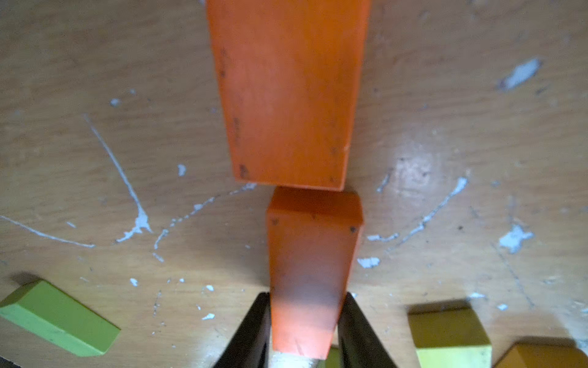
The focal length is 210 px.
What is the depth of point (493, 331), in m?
0.103
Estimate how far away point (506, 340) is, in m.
0.106
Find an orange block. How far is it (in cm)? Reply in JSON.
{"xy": [315, 220], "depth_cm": 5.9}
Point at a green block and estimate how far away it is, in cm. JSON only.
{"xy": [68, 327], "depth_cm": 12.7}
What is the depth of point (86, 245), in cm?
9.9
